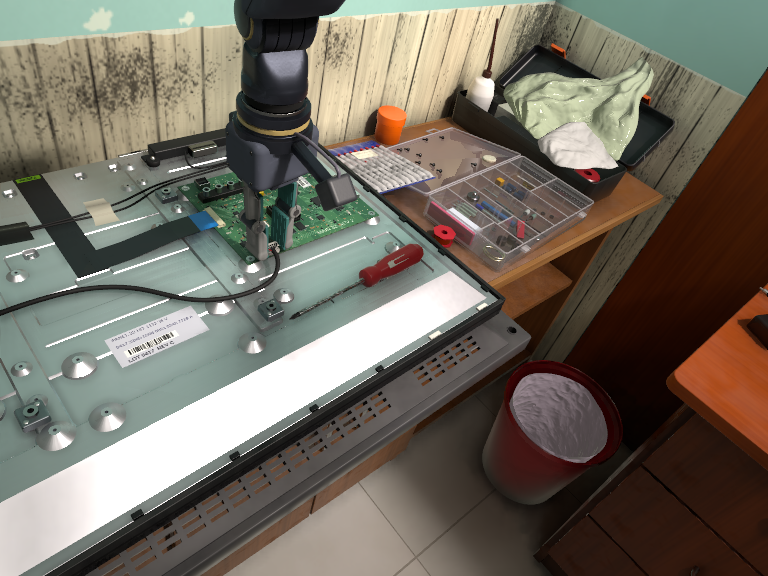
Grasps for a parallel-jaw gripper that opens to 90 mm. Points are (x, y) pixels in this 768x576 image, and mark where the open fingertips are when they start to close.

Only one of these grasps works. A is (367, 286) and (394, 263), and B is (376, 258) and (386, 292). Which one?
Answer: B

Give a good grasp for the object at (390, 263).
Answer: [[347, 274], [372, 297]]

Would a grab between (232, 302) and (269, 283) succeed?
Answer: No

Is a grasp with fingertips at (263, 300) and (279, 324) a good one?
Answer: No

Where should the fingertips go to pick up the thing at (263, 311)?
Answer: [[249, 316], [284, 300]]

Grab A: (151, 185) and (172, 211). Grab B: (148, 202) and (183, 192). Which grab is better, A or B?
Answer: A

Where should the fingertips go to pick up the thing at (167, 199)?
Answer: [[161, 183], [170, 212]]

